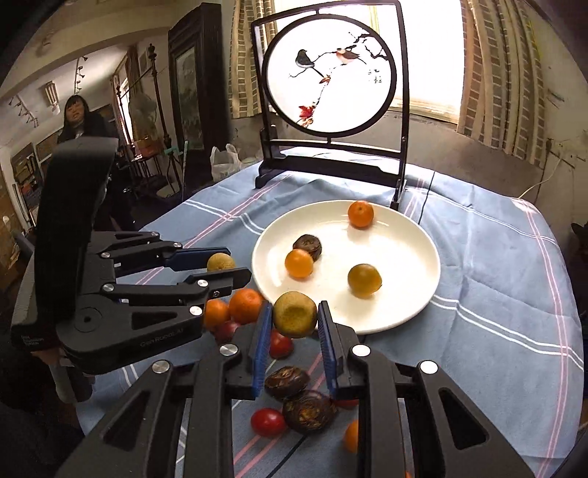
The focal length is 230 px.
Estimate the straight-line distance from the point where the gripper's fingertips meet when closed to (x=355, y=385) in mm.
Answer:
68

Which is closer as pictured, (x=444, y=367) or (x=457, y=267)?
(x=444, y=367)

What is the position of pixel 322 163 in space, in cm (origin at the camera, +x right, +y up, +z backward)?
(6.4, 20.8, -50.8)

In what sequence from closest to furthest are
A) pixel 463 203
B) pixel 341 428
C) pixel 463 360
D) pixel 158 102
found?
pixel 341 428, pixel 463 360, pixel 463 203, pixel 158 102

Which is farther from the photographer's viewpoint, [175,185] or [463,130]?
[175,185]

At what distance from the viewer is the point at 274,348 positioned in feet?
0.69

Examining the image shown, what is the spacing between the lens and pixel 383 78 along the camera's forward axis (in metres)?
0.32

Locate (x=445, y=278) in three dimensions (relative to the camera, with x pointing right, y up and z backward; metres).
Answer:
(0.217, -0.040, -0.273)

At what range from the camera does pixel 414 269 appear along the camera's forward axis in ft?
0.93

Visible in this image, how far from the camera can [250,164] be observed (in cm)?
135.8

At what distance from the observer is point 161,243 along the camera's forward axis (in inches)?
6.21

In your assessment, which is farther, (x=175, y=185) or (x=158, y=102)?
(x=175, y=185)

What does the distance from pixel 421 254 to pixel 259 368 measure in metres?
0.29

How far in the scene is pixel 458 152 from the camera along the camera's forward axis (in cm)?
78.4

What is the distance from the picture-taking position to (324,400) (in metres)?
0.16

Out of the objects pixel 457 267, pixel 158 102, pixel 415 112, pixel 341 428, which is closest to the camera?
pixel 341 428

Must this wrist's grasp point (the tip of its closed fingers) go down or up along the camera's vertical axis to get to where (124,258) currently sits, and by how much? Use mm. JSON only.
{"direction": "up", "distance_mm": 31}

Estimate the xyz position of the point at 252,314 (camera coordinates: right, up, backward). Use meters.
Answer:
(-0.047, -0.070, -0.236)

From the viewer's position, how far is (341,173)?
0.49 metres

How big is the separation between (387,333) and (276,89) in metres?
0.53

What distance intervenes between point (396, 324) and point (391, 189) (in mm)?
386

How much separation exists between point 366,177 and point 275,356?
412 mm

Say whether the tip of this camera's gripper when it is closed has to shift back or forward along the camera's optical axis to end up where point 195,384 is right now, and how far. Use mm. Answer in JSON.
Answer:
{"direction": "back", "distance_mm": 71}

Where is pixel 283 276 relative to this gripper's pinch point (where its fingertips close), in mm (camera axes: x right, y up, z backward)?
(-17, 2, -174)

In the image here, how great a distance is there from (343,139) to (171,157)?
1.62 m

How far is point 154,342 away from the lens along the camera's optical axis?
3.35 inches

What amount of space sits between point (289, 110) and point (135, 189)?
321.9cm
